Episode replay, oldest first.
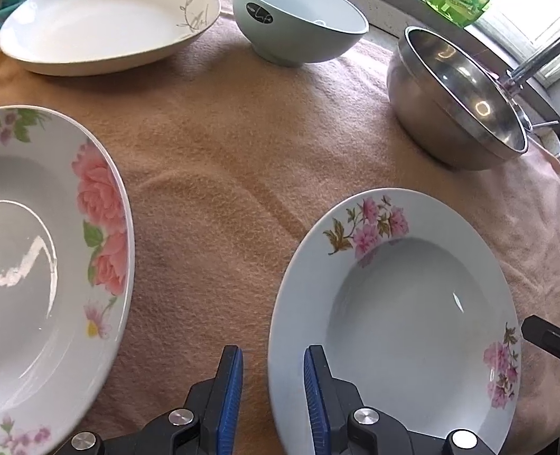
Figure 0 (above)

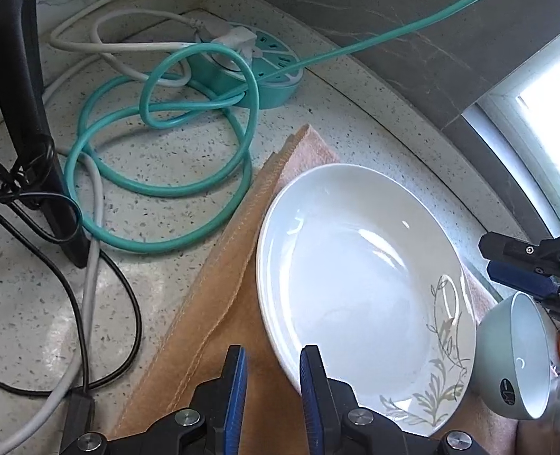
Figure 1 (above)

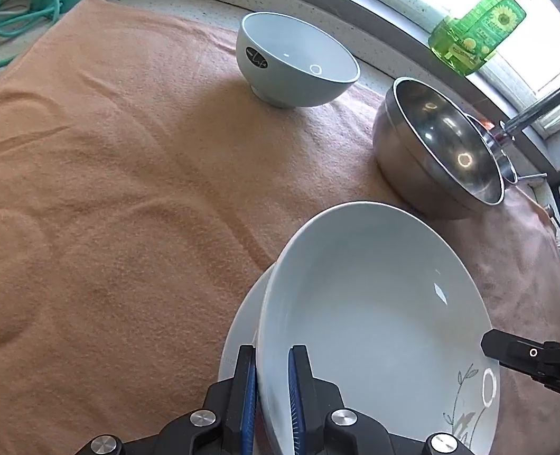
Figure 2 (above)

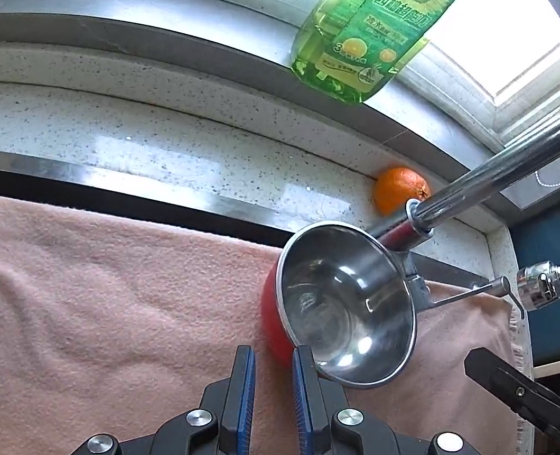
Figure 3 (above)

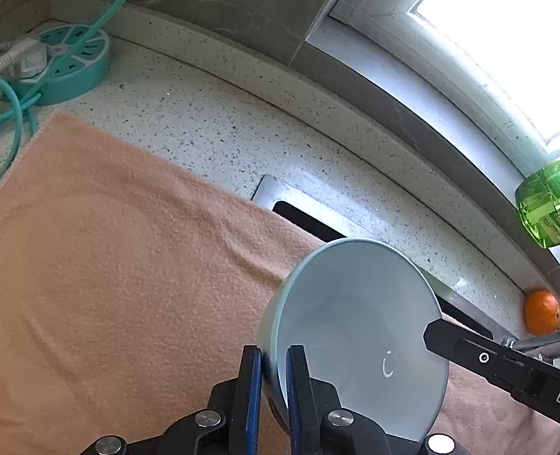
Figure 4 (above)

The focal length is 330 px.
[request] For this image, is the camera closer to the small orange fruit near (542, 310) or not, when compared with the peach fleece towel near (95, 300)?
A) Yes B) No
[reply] B)
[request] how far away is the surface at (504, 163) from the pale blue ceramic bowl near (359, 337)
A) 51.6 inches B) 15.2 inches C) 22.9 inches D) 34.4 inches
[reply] B)
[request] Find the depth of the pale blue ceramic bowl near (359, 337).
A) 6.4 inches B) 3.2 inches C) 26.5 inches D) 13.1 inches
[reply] A)
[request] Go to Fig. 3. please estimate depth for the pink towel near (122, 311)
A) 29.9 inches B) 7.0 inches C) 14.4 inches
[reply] B)
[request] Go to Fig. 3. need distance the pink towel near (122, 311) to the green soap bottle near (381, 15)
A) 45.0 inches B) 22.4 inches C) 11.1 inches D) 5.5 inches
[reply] C)
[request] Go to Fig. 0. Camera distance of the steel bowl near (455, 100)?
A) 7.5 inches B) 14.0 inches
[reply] A)
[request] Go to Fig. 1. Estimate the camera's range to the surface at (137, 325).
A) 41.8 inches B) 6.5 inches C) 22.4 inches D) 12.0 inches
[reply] B)
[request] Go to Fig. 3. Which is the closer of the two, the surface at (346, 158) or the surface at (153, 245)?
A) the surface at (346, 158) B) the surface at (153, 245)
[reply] B)
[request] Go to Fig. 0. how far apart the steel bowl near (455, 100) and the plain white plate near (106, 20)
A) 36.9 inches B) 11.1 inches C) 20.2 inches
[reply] B)
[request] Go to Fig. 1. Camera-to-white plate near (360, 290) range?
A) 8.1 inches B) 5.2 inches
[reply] A)
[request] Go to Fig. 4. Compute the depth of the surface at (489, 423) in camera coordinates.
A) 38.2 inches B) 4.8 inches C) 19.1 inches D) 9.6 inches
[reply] D)
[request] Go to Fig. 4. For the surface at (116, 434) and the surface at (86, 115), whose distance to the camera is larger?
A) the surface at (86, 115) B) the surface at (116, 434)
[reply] A)
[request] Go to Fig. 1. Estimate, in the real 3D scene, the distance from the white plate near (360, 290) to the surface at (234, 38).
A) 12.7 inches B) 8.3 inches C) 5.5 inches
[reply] B)
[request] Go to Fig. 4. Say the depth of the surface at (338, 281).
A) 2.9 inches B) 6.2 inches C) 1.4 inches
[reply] B)
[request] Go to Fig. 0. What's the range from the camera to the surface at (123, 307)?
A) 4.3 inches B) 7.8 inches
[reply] A)
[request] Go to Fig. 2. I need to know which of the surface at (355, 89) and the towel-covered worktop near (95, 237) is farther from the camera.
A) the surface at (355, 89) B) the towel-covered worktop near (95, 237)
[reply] A)
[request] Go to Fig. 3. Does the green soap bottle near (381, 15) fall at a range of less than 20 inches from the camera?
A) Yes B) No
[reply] A)
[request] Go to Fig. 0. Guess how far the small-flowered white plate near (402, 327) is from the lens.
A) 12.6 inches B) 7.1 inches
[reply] B)
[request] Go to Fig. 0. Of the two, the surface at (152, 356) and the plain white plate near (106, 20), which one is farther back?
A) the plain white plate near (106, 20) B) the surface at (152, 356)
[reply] A)
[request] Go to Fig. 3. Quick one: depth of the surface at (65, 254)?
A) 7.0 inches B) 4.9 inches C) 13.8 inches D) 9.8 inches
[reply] A)
